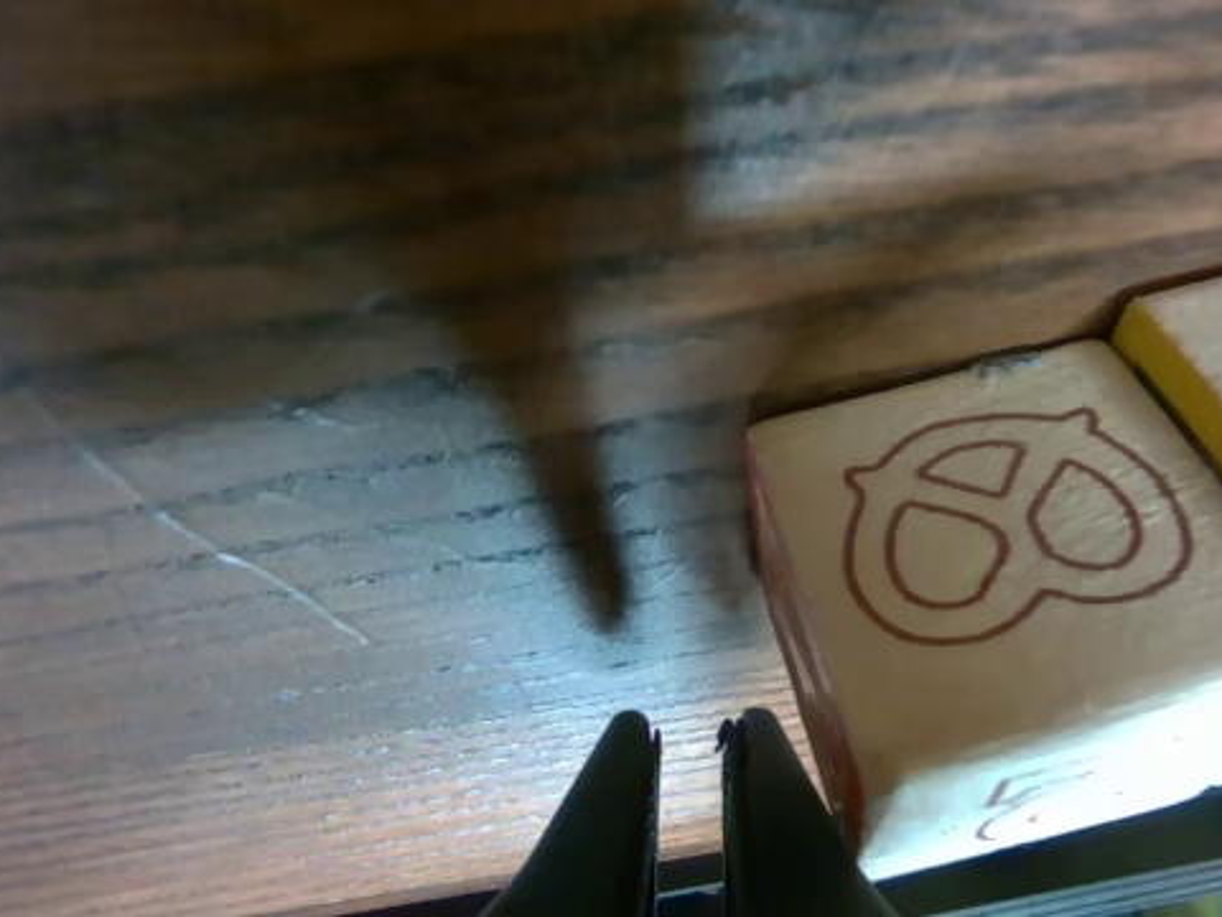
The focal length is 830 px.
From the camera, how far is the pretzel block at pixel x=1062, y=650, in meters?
0.053 m
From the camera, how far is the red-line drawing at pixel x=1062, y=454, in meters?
0.061 m
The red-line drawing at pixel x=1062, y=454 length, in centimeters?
2.4 cm
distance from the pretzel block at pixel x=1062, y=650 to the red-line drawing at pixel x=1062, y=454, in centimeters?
1.5 cm
